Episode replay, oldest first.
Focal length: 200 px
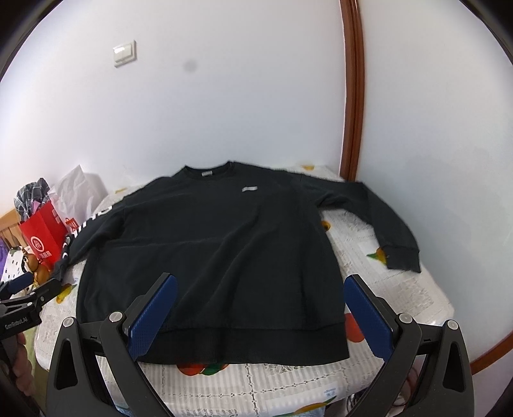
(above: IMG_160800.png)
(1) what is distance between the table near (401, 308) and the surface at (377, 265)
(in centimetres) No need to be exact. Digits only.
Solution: 10
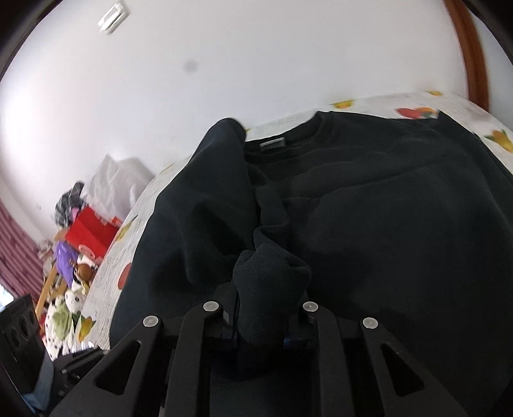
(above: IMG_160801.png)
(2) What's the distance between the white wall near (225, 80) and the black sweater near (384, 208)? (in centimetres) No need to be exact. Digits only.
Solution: 38
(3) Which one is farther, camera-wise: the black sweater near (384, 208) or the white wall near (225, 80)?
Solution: white wall
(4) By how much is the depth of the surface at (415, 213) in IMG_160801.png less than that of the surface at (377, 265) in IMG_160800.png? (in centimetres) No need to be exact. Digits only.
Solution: 20
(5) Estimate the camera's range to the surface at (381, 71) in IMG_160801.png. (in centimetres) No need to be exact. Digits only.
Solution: 26
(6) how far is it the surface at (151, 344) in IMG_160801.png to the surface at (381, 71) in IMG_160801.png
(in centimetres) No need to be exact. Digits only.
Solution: 50
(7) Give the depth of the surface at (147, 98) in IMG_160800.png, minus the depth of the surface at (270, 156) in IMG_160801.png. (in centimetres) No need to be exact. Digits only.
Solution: 23
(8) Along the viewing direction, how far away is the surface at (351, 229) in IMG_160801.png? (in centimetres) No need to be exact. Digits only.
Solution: 13
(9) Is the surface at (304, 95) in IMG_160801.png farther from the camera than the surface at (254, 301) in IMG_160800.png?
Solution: Yes
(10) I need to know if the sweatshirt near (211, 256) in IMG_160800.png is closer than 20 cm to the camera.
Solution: No
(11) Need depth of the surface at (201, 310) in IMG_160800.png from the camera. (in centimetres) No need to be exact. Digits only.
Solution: 25
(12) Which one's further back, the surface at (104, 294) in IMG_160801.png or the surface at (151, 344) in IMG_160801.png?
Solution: surface at (104, 294) in IMG_160801.png
